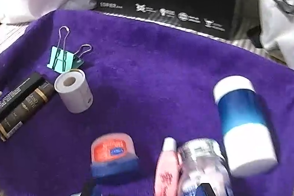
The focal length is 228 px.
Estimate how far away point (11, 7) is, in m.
0.288
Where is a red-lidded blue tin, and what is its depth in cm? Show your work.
Position in the image: (113, 156)
Edges: (90, 160), (134, 149)
Size in pixels = √((134 − 90)² + (160 − 149)²) = 45 px
True size ≈ 3.3 cm
Depth = focal length × true size / size in pixels = 228 × 3.3 / 45 = 16.7 cm
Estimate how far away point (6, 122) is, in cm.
20.0
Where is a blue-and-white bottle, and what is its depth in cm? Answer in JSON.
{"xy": [243, 125], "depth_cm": 15.0}
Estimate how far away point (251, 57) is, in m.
0.190
